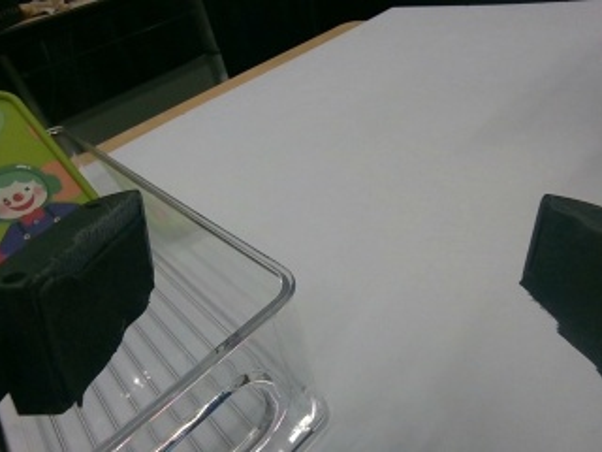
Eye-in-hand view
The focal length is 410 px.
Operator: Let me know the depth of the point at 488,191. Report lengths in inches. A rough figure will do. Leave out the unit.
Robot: 10
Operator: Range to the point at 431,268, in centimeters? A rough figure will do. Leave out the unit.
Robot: 21
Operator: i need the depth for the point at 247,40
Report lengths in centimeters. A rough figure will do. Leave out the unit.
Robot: 233
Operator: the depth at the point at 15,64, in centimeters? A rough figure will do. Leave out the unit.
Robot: 141
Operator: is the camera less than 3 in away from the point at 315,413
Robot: No
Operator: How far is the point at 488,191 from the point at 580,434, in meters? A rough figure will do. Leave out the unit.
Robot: 0.14
